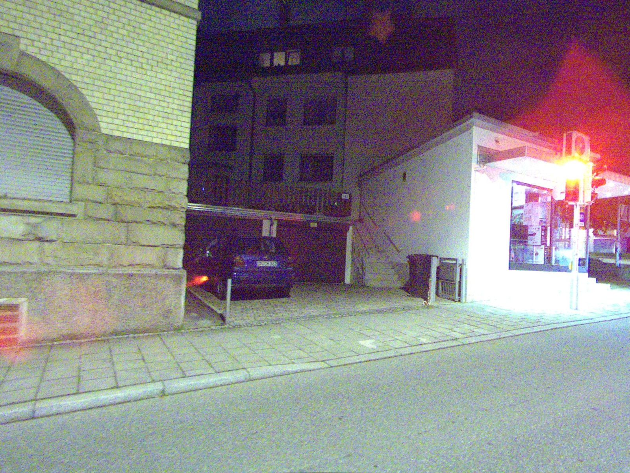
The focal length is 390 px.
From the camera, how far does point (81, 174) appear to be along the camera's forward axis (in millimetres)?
5292

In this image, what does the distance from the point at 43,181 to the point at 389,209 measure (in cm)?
1040

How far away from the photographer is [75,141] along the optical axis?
5.28 meters

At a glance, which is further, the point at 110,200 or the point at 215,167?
the point at 215,167

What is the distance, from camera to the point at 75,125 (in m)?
5.28

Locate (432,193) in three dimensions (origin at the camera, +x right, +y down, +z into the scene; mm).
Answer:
(3283, -1147, 10754)

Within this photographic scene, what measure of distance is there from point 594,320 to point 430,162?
546 cm

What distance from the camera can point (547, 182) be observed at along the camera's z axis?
10.7 metres

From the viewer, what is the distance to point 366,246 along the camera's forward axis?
1470 cm

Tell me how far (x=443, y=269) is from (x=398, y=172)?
447cm

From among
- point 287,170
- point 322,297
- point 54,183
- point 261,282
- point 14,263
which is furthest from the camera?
point 287,170

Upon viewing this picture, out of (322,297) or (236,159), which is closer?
(322,297)

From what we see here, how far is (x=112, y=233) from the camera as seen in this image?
5.48m

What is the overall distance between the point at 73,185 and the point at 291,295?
16.6 feet

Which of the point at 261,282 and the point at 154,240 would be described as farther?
the point at 261,282

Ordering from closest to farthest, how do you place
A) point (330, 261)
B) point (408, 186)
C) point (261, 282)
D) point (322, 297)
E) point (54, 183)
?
1. point (54, 183)
2. point (261, 282)
3. point (322, 297)
4. point (408, 186)
5. point (330, 261)

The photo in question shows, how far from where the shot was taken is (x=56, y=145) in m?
5.34

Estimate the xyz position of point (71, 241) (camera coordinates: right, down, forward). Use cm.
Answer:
(-324, 6, 527)

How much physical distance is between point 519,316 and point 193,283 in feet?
25.3

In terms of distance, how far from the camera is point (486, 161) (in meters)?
9.30

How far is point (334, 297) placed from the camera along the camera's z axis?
8.89m

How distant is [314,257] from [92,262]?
8851mm

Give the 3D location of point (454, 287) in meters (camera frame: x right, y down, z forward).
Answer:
(3.40, 1.19, 9.33)
